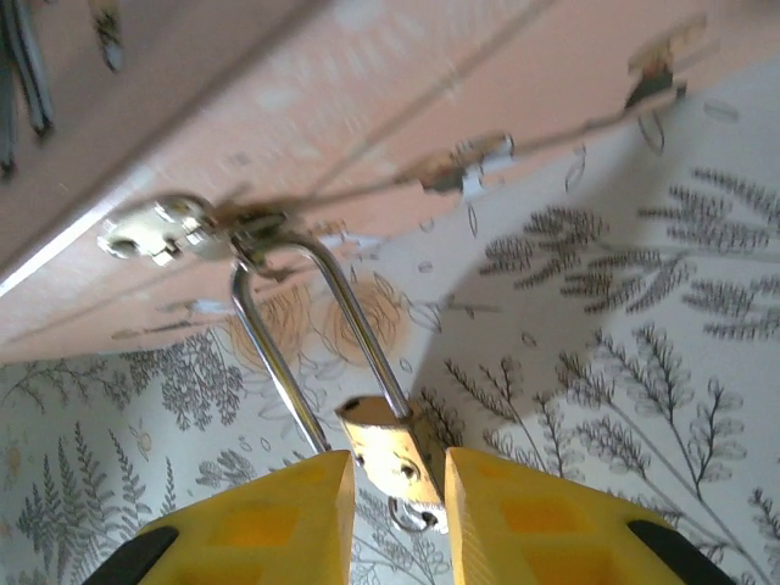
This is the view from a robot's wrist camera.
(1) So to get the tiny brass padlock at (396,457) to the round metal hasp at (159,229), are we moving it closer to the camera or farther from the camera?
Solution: closer
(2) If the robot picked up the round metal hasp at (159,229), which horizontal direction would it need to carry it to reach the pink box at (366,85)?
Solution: right
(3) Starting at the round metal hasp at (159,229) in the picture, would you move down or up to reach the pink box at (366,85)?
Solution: up
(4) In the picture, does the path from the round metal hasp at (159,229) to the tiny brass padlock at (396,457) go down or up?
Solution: down
